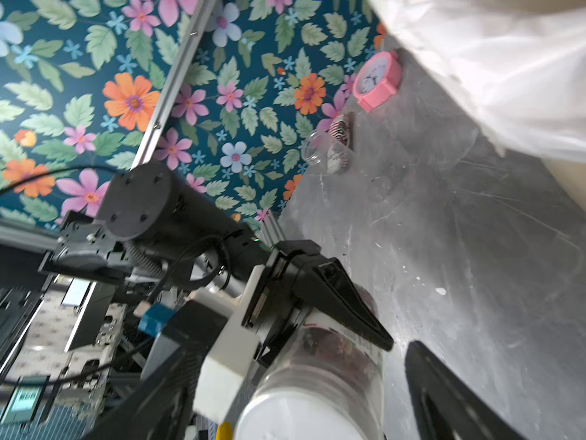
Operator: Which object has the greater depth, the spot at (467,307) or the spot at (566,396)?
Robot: The spot at (467,307)
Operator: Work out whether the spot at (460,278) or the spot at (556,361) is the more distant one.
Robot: The spot at (460,278)
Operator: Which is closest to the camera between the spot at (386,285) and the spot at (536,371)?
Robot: The spot at (536,371)
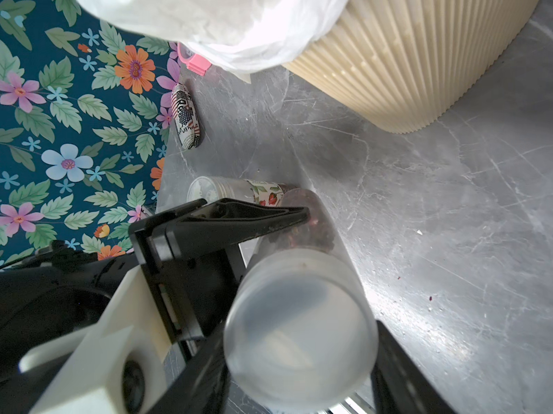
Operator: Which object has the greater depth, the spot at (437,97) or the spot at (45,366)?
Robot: The spot at (437,97)
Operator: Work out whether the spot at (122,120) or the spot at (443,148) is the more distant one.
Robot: The spot at (122,120)
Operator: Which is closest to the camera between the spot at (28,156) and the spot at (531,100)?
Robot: The spot at (531,100)
